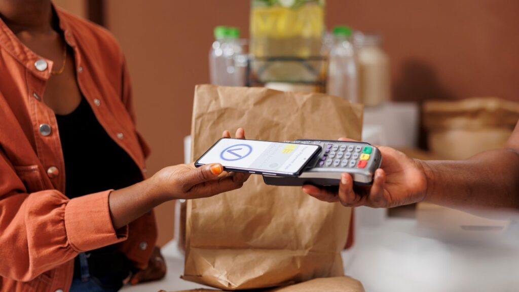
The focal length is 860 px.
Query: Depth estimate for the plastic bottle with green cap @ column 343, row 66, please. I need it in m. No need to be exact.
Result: 2.0 m.
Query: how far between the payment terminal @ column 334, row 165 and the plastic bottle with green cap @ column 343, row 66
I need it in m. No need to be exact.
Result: 1.0 m.
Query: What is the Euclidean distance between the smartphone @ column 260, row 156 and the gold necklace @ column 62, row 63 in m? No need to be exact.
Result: 0.4 m.
